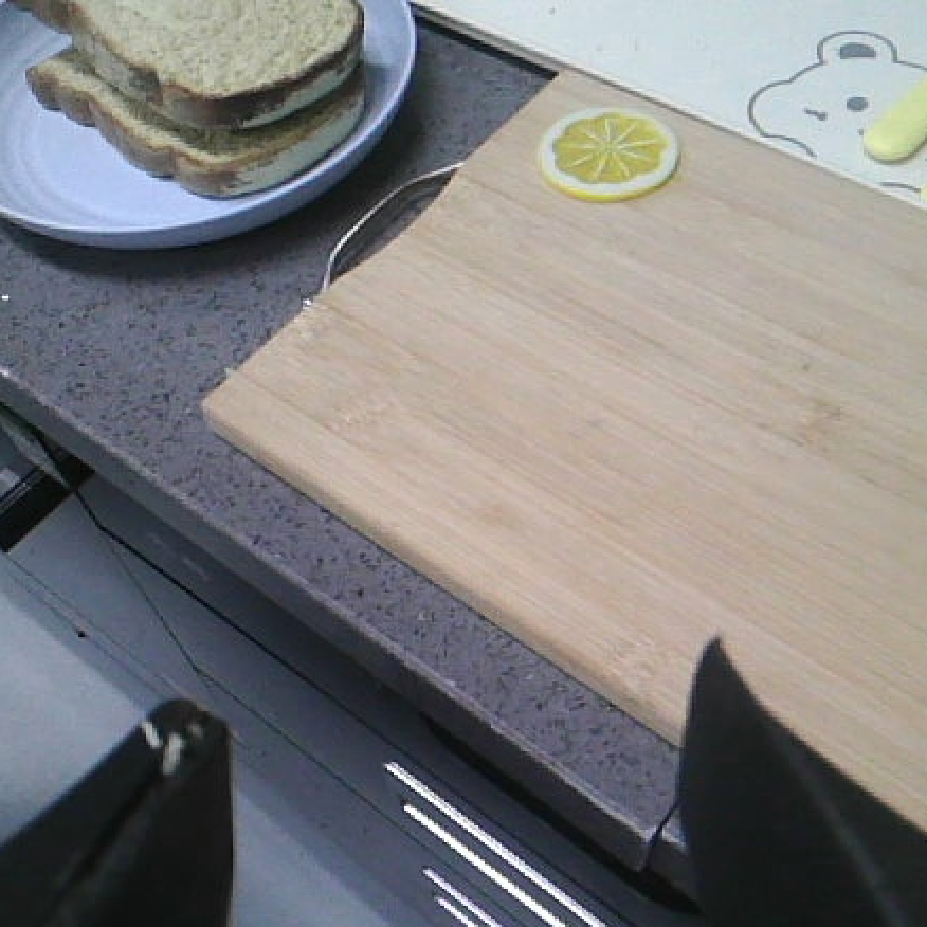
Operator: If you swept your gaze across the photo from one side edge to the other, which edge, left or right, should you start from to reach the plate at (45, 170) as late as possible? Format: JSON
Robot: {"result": "right"}
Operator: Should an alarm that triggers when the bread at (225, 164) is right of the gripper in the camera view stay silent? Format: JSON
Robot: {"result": "yes"}
